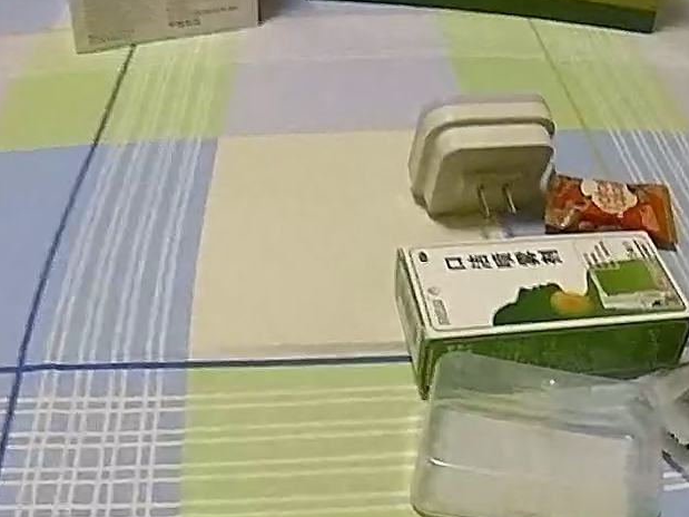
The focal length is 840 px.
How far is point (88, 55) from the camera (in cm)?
52.5
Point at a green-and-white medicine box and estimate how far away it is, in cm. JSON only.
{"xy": [561, 301], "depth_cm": 31.7}
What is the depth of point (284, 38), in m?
0.54
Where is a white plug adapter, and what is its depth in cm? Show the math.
Position in the image: (480, 155)
Edge pixels: (410, 156), (551, 156)
Size in pixels = 551 - 410 = 141 px
True size: about 6.6 cm
Depth = focal length * true size / size in pixels = 840 * 6.6 / 141 = 39.3 cm
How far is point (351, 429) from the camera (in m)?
0.31
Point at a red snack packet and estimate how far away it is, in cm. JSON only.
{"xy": [579, 205], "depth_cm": 38.8}
